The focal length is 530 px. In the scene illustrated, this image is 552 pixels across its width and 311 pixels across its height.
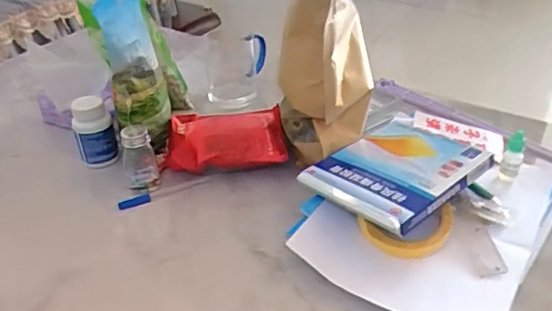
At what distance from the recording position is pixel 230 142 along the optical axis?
26.34 inches

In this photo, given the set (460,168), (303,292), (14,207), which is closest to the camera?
(303,292)

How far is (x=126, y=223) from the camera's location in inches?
24.58

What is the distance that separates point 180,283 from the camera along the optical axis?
55.4 cm

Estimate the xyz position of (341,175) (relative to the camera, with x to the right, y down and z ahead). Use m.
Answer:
(0.071, 0.022, 0.576)

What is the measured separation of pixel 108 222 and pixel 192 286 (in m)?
0.148

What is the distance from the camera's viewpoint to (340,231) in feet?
1.792

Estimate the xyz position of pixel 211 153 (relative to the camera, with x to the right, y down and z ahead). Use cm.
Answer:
(-8.2, -0.3, 66.8)

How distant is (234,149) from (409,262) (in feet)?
0.854

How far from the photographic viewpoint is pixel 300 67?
1.943 ft

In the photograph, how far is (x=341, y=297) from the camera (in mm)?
510

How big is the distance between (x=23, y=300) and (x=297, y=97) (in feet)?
1.212

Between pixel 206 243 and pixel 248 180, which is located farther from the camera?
pixel 248 180

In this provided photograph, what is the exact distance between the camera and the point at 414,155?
605mm

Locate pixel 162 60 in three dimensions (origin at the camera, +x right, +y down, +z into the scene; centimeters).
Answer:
(-19.5, -16.3, 90.6)

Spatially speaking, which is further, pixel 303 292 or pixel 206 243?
pixel 206 243

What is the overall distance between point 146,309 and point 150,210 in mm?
147

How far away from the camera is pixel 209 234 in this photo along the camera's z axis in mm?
605

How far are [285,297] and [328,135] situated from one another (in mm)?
194

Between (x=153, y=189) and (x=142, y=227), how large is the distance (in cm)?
6.6

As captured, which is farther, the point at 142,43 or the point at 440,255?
the point at 142,43

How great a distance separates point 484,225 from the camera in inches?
22.04

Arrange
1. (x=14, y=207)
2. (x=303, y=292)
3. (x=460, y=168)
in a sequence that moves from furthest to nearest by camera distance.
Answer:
(x=14, y=207), (x=460, y=168), (x=303, y=292)
